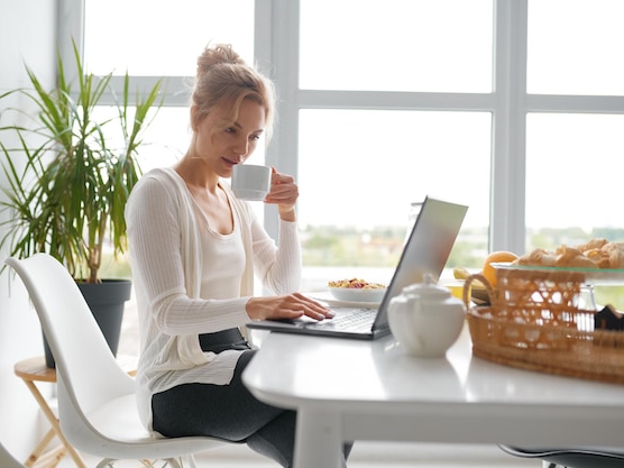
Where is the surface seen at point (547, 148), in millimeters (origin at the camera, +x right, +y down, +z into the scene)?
(1099, -399, 3049)

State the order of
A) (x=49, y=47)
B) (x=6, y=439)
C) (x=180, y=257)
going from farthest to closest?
(x=49, y=47) > (x=6, y=439) > (x=180, y=257)

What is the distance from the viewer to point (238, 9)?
300 centimetres

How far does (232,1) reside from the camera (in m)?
3.00

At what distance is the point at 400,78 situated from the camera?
3.00 m

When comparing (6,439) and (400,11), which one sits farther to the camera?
(400,11)

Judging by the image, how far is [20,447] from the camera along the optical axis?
251 cm

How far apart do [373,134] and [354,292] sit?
161 centimetres

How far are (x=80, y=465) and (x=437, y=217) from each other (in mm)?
1619

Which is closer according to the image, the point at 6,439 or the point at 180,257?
the point at 180,257

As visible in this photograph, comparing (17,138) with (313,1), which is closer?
(17,138)

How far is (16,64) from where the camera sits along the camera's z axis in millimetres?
2426

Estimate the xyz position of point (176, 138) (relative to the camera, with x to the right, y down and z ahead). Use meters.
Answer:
(-0.62, -0.44, 2.96)

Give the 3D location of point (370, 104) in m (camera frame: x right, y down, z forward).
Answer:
(0.27, -0.59, 2.96)

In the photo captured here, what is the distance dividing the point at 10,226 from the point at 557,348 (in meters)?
2.11

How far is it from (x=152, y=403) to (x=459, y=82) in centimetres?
216

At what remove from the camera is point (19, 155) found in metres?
2.47

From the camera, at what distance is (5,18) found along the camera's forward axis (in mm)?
2296

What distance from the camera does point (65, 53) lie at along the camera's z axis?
2901 mm

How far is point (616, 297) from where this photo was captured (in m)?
3.05

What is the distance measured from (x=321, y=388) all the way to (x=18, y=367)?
1.82 meters

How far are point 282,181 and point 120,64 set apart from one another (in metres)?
1.52

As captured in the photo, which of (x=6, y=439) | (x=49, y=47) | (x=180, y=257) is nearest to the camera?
(x=180, y=257)
